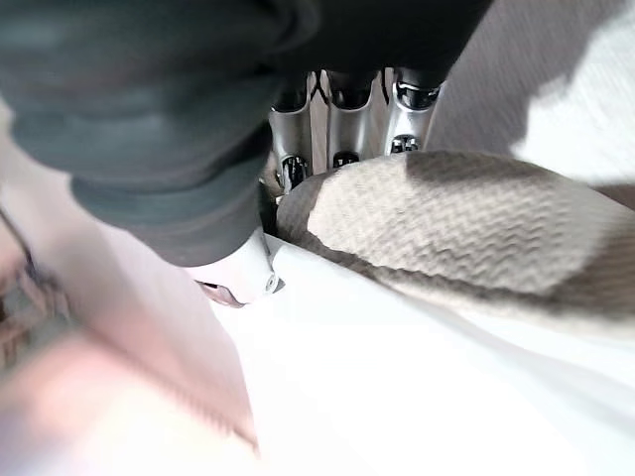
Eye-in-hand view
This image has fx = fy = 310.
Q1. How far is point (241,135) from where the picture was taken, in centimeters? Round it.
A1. The camera is 6 cm from point (241,135).

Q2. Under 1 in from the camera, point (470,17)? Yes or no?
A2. No

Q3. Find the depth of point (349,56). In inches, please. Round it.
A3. That's 3 in.

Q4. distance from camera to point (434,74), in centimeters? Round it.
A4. About 9 cm from the camera.

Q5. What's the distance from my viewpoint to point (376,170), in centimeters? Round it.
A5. It's about 10 cm away.

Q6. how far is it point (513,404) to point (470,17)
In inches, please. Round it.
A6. Close to 4 in.

